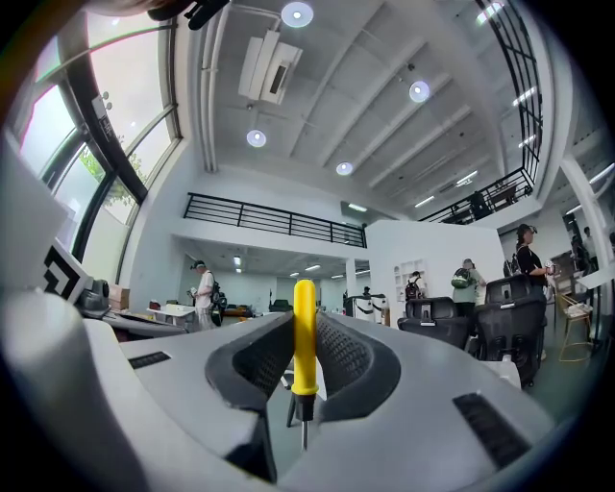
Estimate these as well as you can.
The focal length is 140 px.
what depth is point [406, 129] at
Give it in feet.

12.2 ft.

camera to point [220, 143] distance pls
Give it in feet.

13.7 ft.

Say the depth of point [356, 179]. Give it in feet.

20.6 ft.

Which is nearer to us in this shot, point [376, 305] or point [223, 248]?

Point [376, 305].

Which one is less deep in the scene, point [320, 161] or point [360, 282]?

Point [320, 161].

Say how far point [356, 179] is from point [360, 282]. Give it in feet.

18.0 ft.

